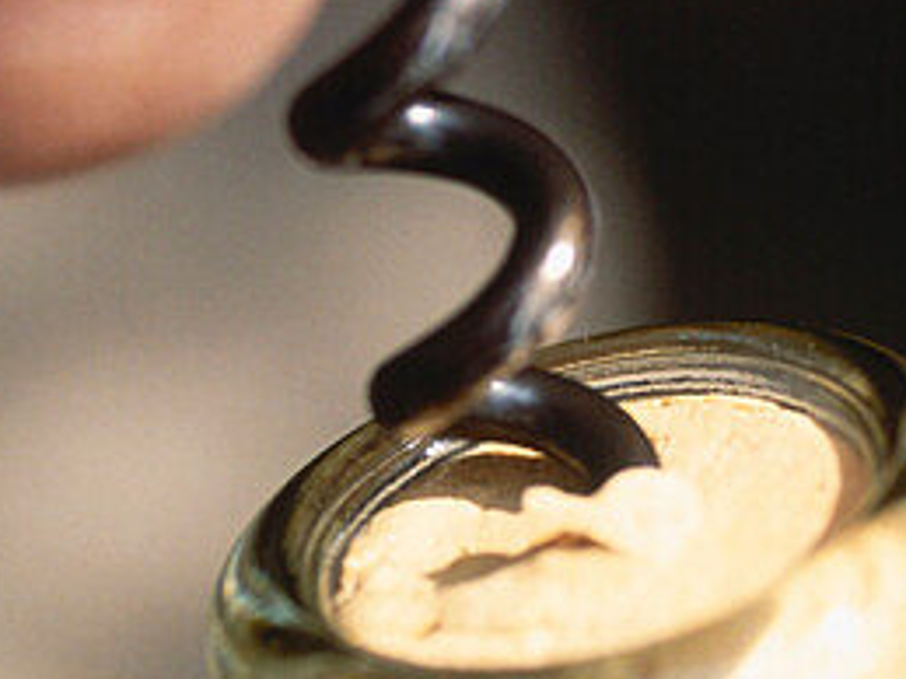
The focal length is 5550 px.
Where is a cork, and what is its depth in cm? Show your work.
Position in the image: (596, 544)
Endpoints: (330, 614), (844, 474)
Span in the image = √((844 - 330)² + (614 - 474)²) = 533 px
Physical span ≈ 1.9 cm
Depth = focal length × physical span / span in the image = 5550 × 1.9 / 533 = 19.8 cm
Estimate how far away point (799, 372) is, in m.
0.208
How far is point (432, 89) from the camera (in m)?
0.204
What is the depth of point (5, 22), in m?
0.185
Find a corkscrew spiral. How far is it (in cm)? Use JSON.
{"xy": [487, 166], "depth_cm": 20.4}
